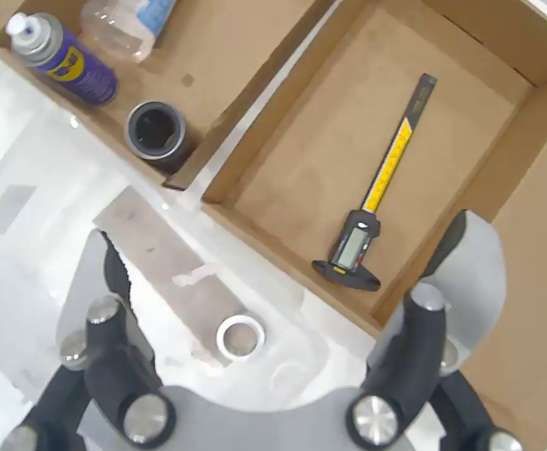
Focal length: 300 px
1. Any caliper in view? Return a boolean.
true
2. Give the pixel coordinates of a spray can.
(66, 63)
